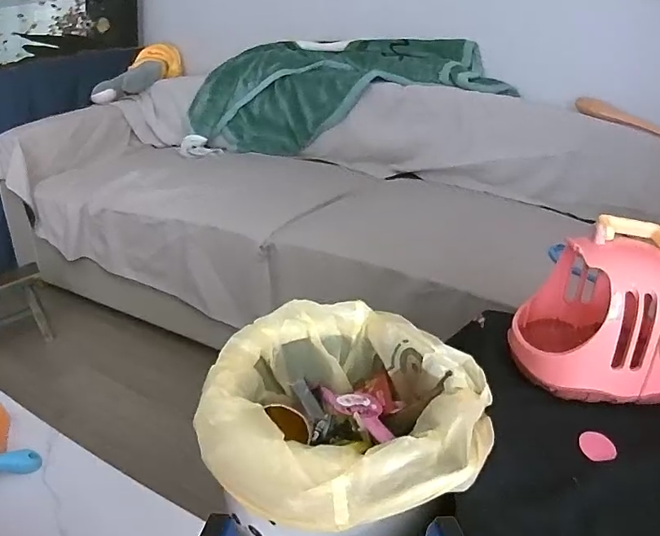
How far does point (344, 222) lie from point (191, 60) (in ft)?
4.60

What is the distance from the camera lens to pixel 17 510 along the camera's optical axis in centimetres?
40.3

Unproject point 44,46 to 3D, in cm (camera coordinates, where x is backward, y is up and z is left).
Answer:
(-177.9, 104.6, 119.7)

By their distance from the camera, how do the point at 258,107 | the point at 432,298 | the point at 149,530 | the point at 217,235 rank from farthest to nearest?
the point at 258,107, the point at 217,235, the point at 432,298, the point at 149,530

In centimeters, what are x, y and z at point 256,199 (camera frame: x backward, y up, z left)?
(-123.6, 17.5, 18.0)

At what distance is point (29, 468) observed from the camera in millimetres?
450

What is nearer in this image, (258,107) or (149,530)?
(149,530)

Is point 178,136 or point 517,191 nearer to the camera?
point 517,191

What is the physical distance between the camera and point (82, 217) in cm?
135.2

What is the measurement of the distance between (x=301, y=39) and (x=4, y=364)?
1506 millimetres

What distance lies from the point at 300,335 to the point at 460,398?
0.18m

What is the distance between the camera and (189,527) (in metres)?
0.41

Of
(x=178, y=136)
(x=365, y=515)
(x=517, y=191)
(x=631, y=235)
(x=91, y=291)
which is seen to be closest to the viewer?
(x=365, y=515)

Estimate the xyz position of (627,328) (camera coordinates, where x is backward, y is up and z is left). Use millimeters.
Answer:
(-402, -41, -273)

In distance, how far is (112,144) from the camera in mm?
1804

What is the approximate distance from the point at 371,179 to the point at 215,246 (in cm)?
51.4

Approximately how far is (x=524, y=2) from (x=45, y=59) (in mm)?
1754

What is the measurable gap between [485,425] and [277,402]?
8.55 inches

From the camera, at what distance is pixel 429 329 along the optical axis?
0.89 meters

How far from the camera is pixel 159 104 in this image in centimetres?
187.4

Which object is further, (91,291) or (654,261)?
(91,291)

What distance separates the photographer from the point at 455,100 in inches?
53.95

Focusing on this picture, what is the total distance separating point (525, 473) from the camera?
1.169ft
